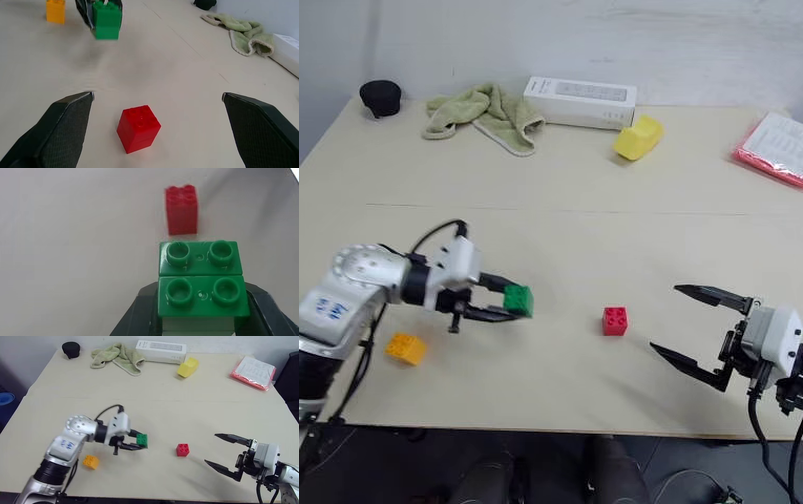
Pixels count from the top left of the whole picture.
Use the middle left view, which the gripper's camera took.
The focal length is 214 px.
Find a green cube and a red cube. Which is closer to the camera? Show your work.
Green cube: at (202, 293), depth ≈ 7.6 cm
Red cube: at (182, 210), depth ≈ 20.7 cm
Comparison: 7.6 < 20.7
Closer to the camera: green cube
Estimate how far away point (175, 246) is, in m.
0.09
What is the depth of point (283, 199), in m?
0.25
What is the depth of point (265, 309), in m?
0.07
